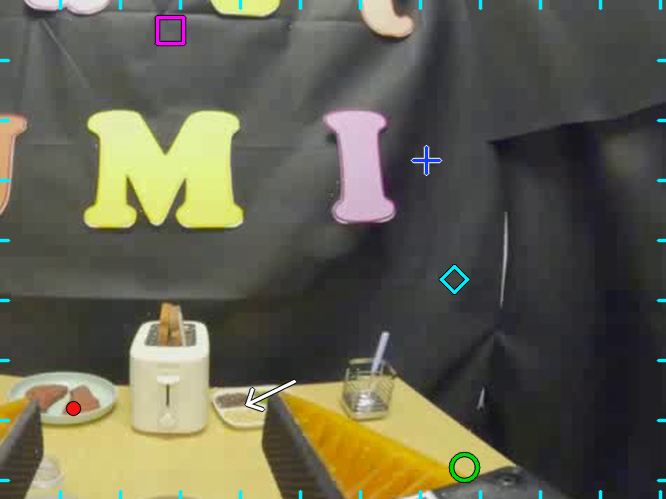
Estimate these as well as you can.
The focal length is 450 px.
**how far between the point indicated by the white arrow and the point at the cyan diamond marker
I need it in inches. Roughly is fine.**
25 in

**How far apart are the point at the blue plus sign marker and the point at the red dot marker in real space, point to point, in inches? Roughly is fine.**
39 in

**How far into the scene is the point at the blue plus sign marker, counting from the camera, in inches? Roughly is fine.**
44 in

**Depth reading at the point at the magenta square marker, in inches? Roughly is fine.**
35 in

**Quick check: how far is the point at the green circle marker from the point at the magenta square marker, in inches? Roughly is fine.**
45 in

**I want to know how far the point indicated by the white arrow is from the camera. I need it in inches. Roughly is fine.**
30 in

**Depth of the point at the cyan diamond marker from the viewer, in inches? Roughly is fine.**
45 in

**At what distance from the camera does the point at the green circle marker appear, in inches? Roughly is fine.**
22 in

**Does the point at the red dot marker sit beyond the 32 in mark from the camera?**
nope

